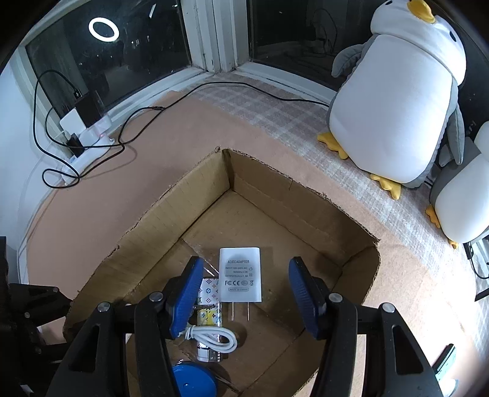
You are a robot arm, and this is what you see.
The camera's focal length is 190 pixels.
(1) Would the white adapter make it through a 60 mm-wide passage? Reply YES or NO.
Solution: YES.
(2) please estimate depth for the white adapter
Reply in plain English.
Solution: Relative to the camera, the white adapter sits at a depth of 146 mm.
